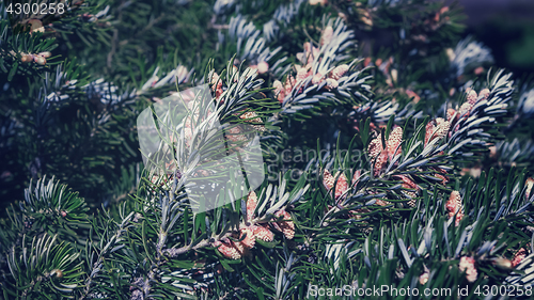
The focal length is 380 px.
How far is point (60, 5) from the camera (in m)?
0.278
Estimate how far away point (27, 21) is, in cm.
27.0
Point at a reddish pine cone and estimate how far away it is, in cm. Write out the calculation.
Location: (455, 206)
Edge pixels: (453, 191), (457, 225)
Size in pixels = √((457 - 453)² + (225 - 191)²) = 34 px
Real size ≈ 2.1 cm
Depth = focal length × real size / size in pixels = 380 × 2.1 / 34 = 23.5 cm
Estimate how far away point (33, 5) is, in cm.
26.7
